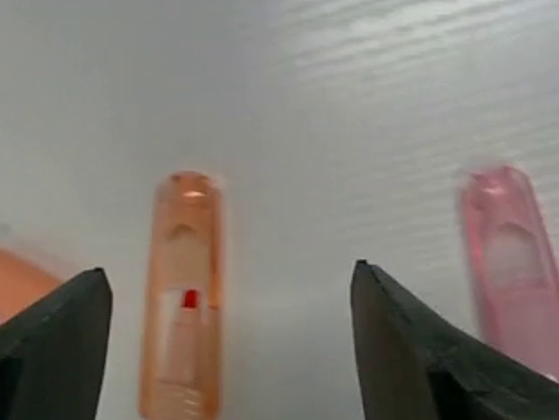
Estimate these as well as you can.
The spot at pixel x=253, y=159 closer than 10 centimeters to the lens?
No
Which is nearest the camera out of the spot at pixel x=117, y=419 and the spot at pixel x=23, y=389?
The spot at pixel x=23, y=389
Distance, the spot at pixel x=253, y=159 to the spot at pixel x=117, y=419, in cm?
10.4 centimeters
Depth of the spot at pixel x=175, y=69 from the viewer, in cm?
23.8 centimeters
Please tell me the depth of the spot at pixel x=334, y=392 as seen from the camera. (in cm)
23.4 centimeters
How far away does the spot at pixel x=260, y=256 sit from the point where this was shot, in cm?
23.6 centimeters
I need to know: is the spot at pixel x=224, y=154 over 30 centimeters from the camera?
No
